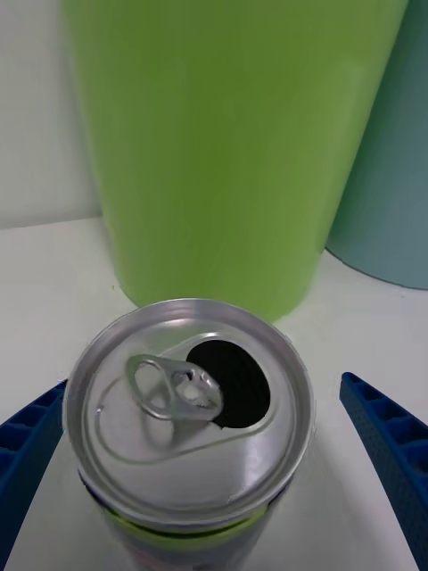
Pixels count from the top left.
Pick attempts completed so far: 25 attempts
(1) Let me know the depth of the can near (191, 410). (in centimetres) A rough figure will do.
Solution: 7 cm
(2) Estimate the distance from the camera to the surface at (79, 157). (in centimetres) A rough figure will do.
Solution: 27 cm
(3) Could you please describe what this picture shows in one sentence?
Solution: A silver-topped drink can stands on a white surface between two blue gripper fingers, with a large green rounded object and a blue-green one behind it.
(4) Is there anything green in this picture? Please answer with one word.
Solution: Yes
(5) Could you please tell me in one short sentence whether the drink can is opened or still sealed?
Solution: The drink can is opened.
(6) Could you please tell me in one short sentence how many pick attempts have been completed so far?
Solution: So far, 25 attempts have been completed.
